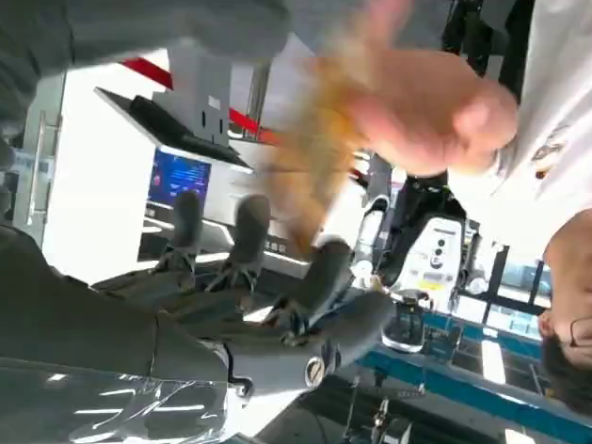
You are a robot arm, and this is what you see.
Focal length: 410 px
**Question:** What's the z-distance of pixel (62, 253) from the camera? Reply in plain English.
**Answer:** 2.92 m or so.

**Question:** I want to know how far pixel (29, 173) is from the camera. Reply in plain English.
**Answer:** I'd estimate 2.76 m.

**Question:** Pixel (105, 143) — depth? Reply in plain English.
**Answer:** It's roughly 3.17 m from the lens.

